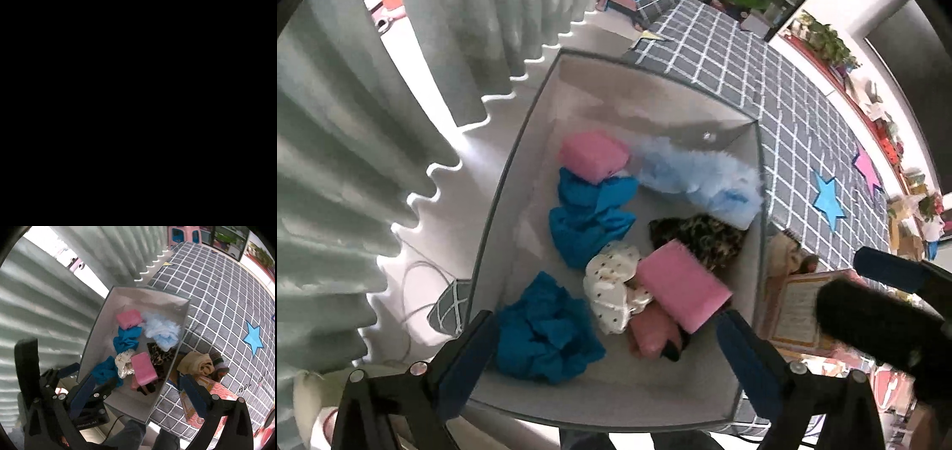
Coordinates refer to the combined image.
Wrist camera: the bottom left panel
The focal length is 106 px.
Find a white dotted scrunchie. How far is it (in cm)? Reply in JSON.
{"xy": [123, 364], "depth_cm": 24.9}
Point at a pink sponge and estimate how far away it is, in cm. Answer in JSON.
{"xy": [143, 369], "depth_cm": 22.1}
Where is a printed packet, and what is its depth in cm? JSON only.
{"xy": [222, 392], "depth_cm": 10.7}
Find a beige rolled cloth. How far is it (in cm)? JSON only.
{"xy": [196, 364], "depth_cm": 19.5}
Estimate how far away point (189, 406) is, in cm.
14.5
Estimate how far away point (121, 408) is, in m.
0.209
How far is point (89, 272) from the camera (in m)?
1.343
